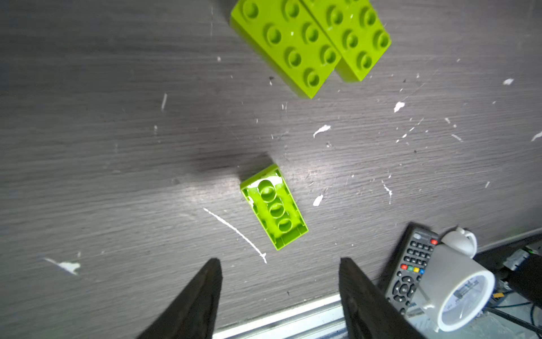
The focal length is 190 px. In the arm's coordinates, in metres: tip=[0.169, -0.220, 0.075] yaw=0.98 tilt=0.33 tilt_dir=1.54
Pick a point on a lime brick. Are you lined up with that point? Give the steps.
Lime brick: at (266, 192)
Spot straight below the gripper: (255, 212)
Offset right in the image ≈ 0.009 m
Offset up in the image ≈ 0.014 m
Image right, in the arm's axes = (cos(yaw), sin(yaw)) = (cos(0.98), sin(0.98)) = (0.557, 0.830)
Image up, in the arm's axes = (-sin(yaw), cos(yaw)) = (-0.830, 0.557)
Move = offset right × image right + offset up × image up = 0.009 × (0.557, 0.830) + 0.014 × (-0.830, 0.557) = (-0.007, 0.015) m
New position = tip + move = (0.169, -0.220) + (-0.007, 0.015) = (0.162, -0.205) m
Length of the move = √((-0.007)² + 0.015²) = 0.017 m
Lined up (within 0.02 m)? 0.017 < 0.02, so yes
